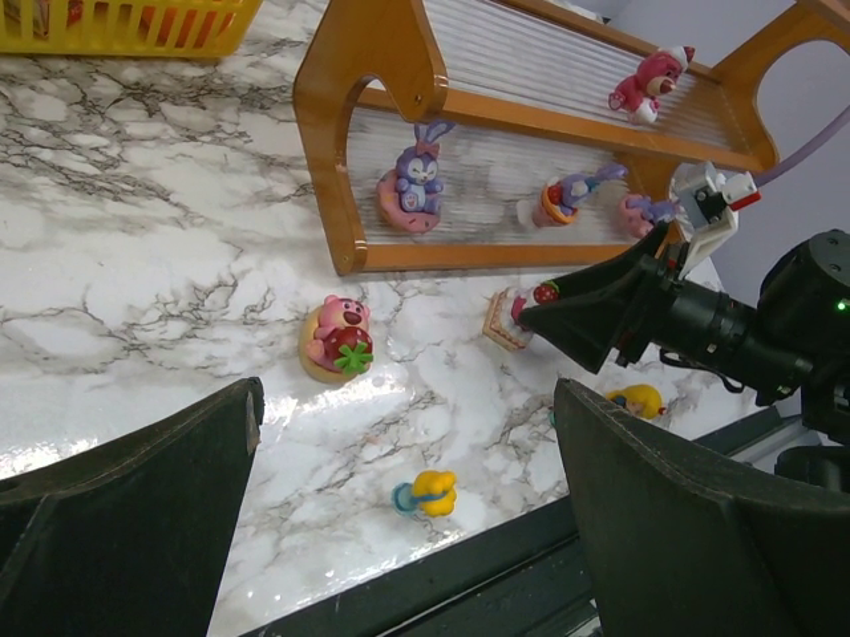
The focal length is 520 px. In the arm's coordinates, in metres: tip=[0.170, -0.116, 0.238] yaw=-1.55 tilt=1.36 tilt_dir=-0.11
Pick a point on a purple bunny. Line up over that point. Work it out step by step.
Purple bunny: at (417, 182)
Going straight down, the gripper lands at: (231, 490)
Gap right in the picture ~ 0.099 m
Gap up in the picture ~ 0.248 m
Picture right, in the arm's axes = (cos(yaw), sin(yaw)) = (cos(-1.55), sin(-1.55)) = (0.021, -1.000)
Picture up, in the arm's axes = (-sin(yaw), cos(yaw)) = (1.000, 0.021)
Move = gap right * picture right + gap up * picture up = 0.099 * (0.021, -1.000) + 0.248 * (1.000, 0.021) = (0.250, -0.094) m
New position = tip + move = (0.170, -0.116) + (0.250, -0.094) = (0.420, -0.210) m
Distance to move = sqrt(0.250**2 + (-0.094)**2) = 0.267 m
Lined up before the move (within 0.02 m)? 0.267 >= 0.02, so no
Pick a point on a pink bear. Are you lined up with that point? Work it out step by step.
Pink bear: at (338, 312)
Going straight down, the gripper lands at: (231, 490)
Gap right in the picture ~ 0.048 m
Gap up in the picture ~ 0.122 m
Picture right, in the arm's axes = (cos(yaw), sin(yaw)) = (cos(-1.55), sin(-1.55)) = (0.021, -1.000)
Picture up, in the arm's axes = (-sin(yaw), cos(yaw)) = (1.000, 0.021)
Move = gap right * picture right + gap up * picture up = 0.048 * (0.021, -1.000) + 0.122 * (1.000, 0.021) = (0.123, -0.045) m
New position = tip + move = (0.170, -0.116) + (0.123, -0.045) = (0.293, -0.161) m
Distance to move = sqrt(0.123**2 + (-0.045)**2) = 0.131 m
Lined up (within 0.02 m)? 0.131 >= 0.02, so no
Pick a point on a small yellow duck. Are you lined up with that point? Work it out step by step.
Small yellow duck: at (432, 494)
Going straight down, the gripper lands at: (231, 490)
Gap right in the picture ~ 0.119 m
Gap up in the picture ~ 0.001 m
Picture right, in the arm's axes = (cos(yaw), sin(yaw)) = (cos(-1.55), sin(-1.55)) = (0.021, -1.000)
Picture up, in the arm's axes = (-sin(yaw), cos(yaw)) = (1.000, 0.021)
Move = gap right * picture right + gap up * picture up = 0.119 * (0.021, -1.000) + 0.001 * (1.000, 0.021) = (0.003, -0.119) m
New position = tip + move = (0.170, -0.116) + (0.003, -0.119) = (0.173, -0.235) m
Distance to move = sqrt(0.003**2 + (-0.119)**2) = 0.119 m
Lined up (within 0.02 m)? 0.119 >= 0.02, so no
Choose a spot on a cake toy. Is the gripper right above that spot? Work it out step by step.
Cake toy: at (335, 344)
Going straight down, the gripper lands at: (231, 490)
Gap right in the picture ~ 0.044 m
Gap up in the picture ~ 0.094 m
Picture right, in the arm's axes = (cos(yaw), sin(yaw)) = (cos(-1.55), sin(-1.55)) = (0.021, -1.000)
Picture up, in the arm's axes = (-sin(yaw), cos(yaw)) = (1.000, 0.021)
Move = gap right * picture right + gap up * picture up = 0.044 * (0.021, -1.000) + 0.094 * (1.000, 0.021) = (0.095, -0.042) m
New position = tip + move = (0.170, -0.116) + (0.095, -0.042) = (0.265, -0.158) m
Distance to move = sqrt(0.095**2 + (-0.042)**2) = 0.104 m
Lined up (within 0.02 m)? 0.104 >= 0.02, so no
